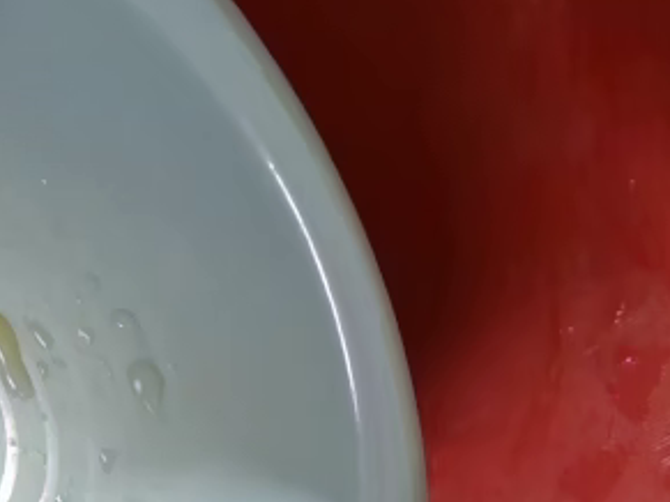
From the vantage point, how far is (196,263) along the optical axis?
10.0 centimetres

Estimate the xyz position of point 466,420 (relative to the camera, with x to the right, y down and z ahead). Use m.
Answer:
(0.019, 0.024, 0.103)

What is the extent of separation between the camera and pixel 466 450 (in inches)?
4.08

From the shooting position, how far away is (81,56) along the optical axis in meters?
0.099

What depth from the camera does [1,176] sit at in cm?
10.7

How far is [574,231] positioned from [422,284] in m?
0.021

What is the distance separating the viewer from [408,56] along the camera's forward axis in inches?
3.76

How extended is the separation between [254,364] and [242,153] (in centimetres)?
2.8

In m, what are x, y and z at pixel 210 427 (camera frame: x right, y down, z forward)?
(-0.017, 0.025, 0.105)

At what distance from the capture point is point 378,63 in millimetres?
97

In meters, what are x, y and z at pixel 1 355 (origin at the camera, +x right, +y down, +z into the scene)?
(-0.048, 0.016, 0.114)

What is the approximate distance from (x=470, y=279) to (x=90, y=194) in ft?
0.169

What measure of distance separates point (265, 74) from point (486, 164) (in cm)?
3.0

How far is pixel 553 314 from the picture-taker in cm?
9.6

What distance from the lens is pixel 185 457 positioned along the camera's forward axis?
0.352ft

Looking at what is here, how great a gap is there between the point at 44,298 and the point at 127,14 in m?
0.041

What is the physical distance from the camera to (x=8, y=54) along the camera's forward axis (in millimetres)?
102

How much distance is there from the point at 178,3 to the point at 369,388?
54 mm
